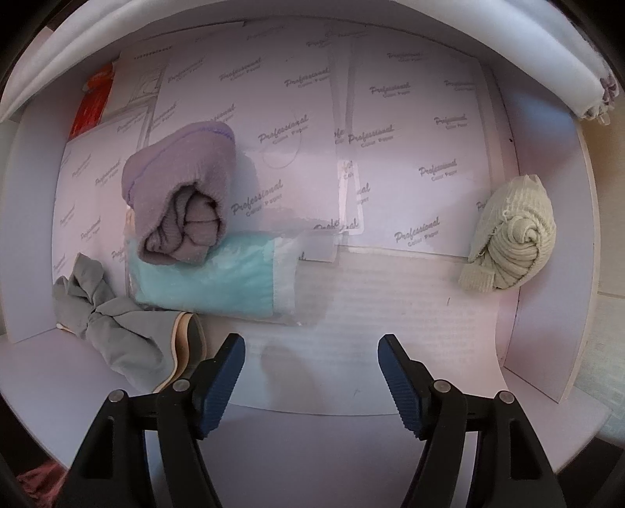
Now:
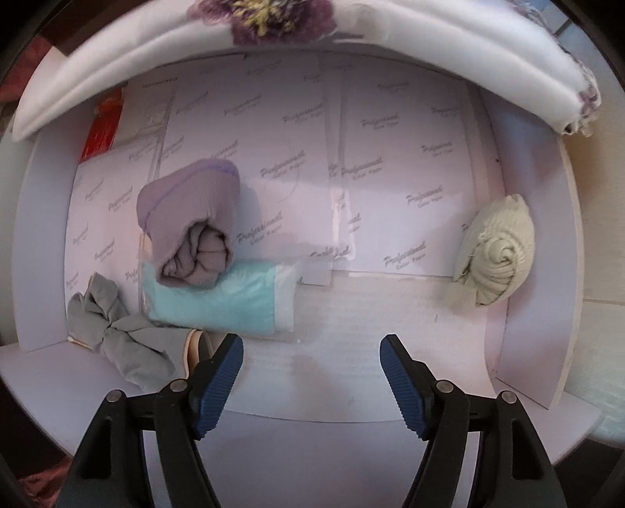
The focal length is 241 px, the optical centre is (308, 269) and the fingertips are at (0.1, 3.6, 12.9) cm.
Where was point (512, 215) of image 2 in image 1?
[534, 195]
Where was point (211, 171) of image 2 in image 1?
[202, 133]
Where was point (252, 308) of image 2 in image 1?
[248, 286]
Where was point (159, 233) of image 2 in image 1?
[143, 202]
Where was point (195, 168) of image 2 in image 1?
[185, 131]
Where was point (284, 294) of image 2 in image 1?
[284, 271]
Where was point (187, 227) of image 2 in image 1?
[172, 192]
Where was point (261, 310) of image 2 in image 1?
[258, 289]
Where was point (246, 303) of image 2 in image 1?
[241, 281]
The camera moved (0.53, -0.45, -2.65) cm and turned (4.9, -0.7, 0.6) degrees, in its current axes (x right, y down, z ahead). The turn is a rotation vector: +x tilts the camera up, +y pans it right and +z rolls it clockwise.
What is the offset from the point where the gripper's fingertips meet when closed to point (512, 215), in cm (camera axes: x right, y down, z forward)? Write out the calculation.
Match in image 1: (534, 195)
Lens distortion: too large to triangulate
Depth by eye ≈ 15.0 cm
Right of the camera ≈ 17.9 cm
Down from the camera ≈ -4.7 cm
Offset = (right, down, depth) - fingertips = (17.9, -4.7, 15.0) - (0.1, 3.6, 12.9) = (17.8, -8.3, 2.1) cm
Would closing now pinch that exact spot? no
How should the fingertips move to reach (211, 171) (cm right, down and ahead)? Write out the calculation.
Match in image 1: (202, 133)
Lens distortion: too large to triangulate
Depth by eye ≈ 17.8 cm
Right of the camera ≈ -8.2 cm
Down from the camera ≈ -8.2 cm
Offset = (right, down, depth) - fingertips = (-8.2, -8.2, 17.8) - (0.1, 3.6, 12.9) = (-8.3, -11.8, 4.9) cm
Would closing now pinch that exact spot? no
